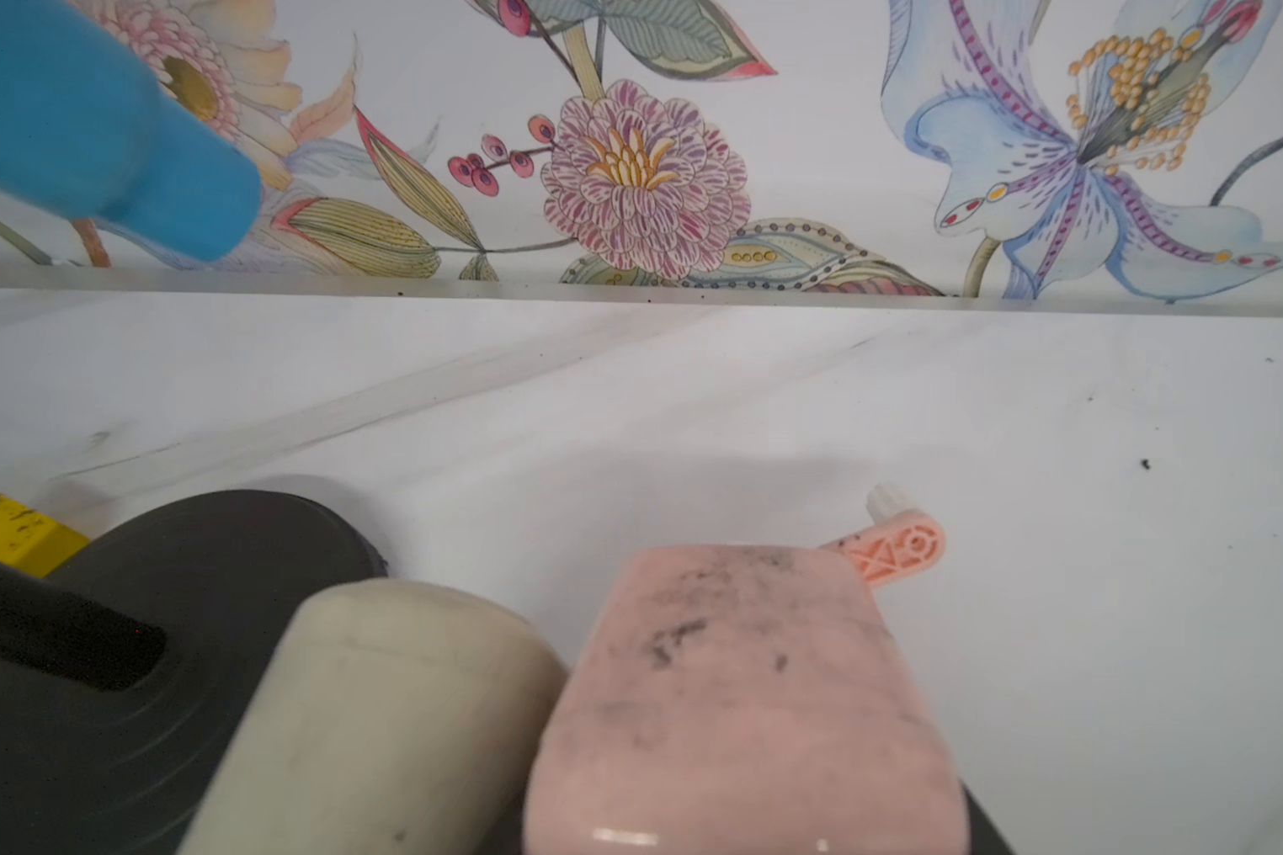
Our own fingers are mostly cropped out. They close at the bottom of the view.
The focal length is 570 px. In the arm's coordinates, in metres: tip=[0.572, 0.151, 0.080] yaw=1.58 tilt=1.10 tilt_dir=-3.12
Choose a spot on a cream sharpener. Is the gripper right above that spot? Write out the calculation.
Cream sharpener: at (373, 742)
Where the gripper would land: (726, 806)
Offset right in the picture ≈ -0.049 m
Offset up in the picture ≈ 0.003 m
Picture right, in the arm's axes = (cos(yaw), sin(yaw)) = (cos(1.58), sin(1.58)) = (-0.009, 1.000)
Picture up, in the arm's axes = (-sin(yaw), cos(yaw)) = (-1.000, -0.009)
Move = offset right × picture right + offset up × picture up = -0.049 × (-0.009, 1.000) + 0.003 × (-1.000, -0.009) = (-0.003, -0.049) m
Target = tip + move = (0.572, 0.151) + (-0.003, -0.049) = (0.569, 0.102) m
Length of the move = √((-0.003)² + (-0.049)²) = 0.049 m
Lined up (within 0.02 m)? 0.049 ≥ 0.02, so no
